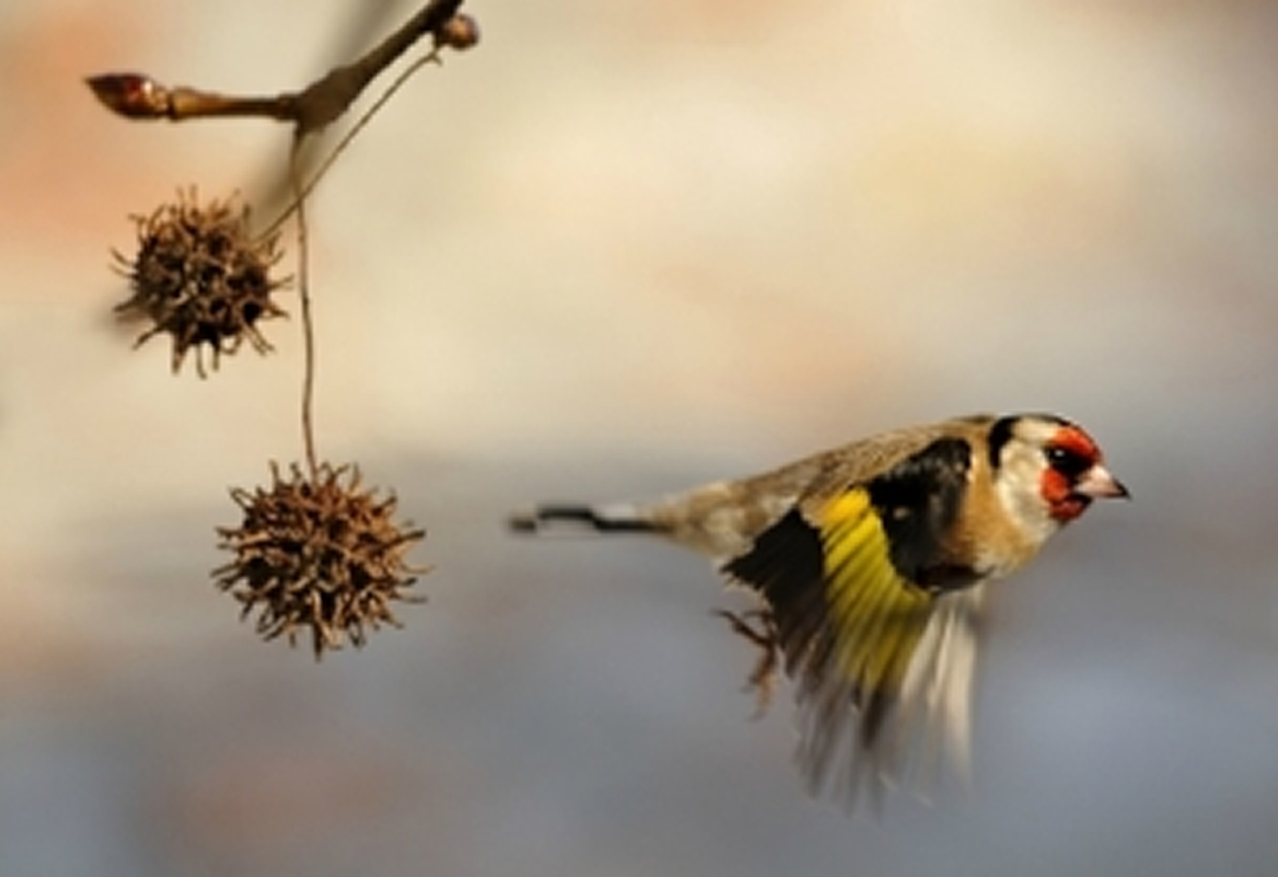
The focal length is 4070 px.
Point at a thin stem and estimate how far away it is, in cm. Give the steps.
Pixel: (305, 310)
Edge pixels: (296, 138), (312, 476)
Size in the image = √((312 − 296)² + (476 − 138)²) = 338 px
Real size ≈ 5.9 cm
Depth = focal length × real size / size in the image = 4070 × 5.9 / 338 = 71.0 cm
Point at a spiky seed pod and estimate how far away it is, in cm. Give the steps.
Pixel: (318, 556)
Edge pixels: (218, 531), (424, 598)
Size in the image = √((424 − 218)² + (598 − 531)²) = 217 px
Real size ≈ 4.0 cm
Depth = focal length × real size / size in the image = 4070 × 4.0 / 217 = 75.0 cm
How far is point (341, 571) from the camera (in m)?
0.739
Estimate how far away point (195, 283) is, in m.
0.746
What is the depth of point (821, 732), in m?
0.750
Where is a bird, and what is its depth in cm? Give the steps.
Pixel: (874, 575)
Edge pixels: (519, 532), (1123, 489)
Size in the image = √((1123 − 519)² + (532 − 489)²) = 606 px
Real size ≈ 11.7 cm
Depth = focal length × real size / size in the image = 4070 × 11.7 / 606 = 78.6 cm
